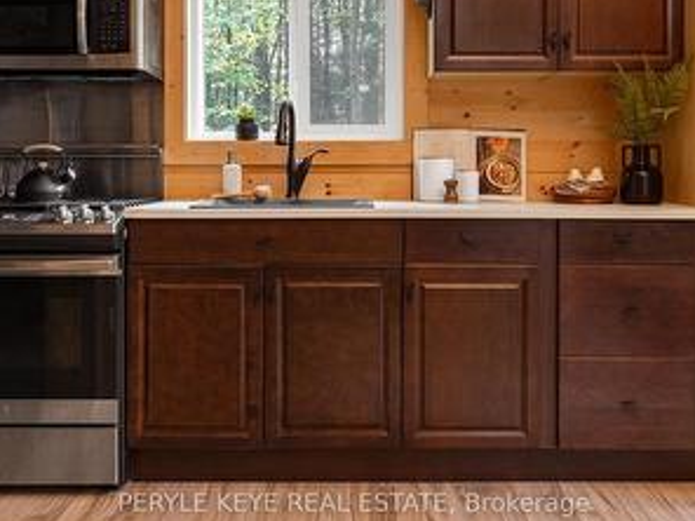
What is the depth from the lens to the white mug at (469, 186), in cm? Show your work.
Edge pixels: (467, 169), (467, 202)
True size across the line of sight ≈ 12.7 cm
Size in pixels = 202 - 169 = 33 px
Focal length ≈ 880 px
Distance from the camera = focal length × true size / size in pixels = 880 × 12.7 / 33 = 338.7 cm
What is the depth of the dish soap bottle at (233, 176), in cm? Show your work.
Edge pixels: (232, 149), (232, 196)
True size across the line of sight ≈ 18.4 cm
Size in pixels = 196 - 149 = 47 px
Distance from the camera = focal length × true size / size in pixels = 880 × 18.4 / 47 = 344.5 cm
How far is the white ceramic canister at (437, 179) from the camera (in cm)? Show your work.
Edge pixels: (434, 157), (434, 202)
True size across the line of sight ≈ 17.3 cm
Size in pixels = 202 - 157 = 45 px
Distance from the camera = focal length × true size / size in pixels = 880 × 17.3 / 45 = 338.3 cm
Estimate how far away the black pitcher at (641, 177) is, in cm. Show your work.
Edge pixels: (641, 142), (641, 204)
True size across the line of sight ≈ 22.8 cm
Size in pixels = 204 - 142 = 62 px
Distance from the camera = focal length × true size / size in pixels = 880 × 22.8 / 62 = 323.6 cm
